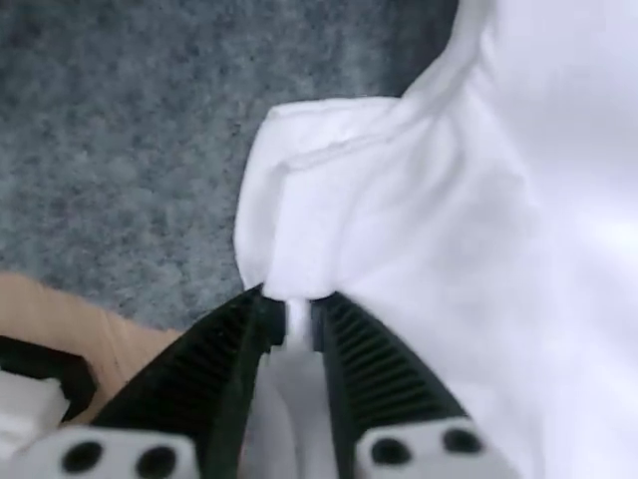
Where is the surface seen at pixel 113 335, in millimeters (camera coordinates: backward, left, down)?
(-132, 58, 30)

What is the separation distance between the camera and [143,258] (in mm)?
123

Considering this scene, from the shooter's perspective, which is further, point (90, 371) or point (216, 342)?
point (90, 371)

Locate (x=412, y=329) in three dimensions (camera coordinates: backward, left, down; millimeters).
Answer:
(-126, -27, 27)

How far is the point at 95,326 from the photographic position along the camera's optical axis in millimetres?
130

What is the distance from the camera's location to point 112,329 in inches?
5.15

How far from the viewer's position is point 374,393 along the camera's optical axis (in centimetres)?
9.0

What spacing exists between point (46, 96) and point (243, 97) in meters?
0.04

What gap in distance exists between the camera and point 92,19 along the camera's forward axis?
0.10m

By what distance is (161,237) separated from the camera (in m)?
0.12

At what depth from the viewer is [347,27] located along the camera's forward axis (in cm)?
10.1

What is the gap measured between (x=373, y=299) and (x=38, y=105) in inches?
3.79

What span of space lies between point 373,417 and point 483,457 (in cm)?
2.0

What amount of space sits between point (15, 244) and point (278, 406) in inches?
3.25

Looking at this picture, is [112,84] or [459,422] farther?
[112,84]

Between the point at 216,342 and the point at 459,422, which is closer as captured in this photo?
the point at 459,422

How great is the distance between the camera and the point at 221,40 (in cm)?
10.2
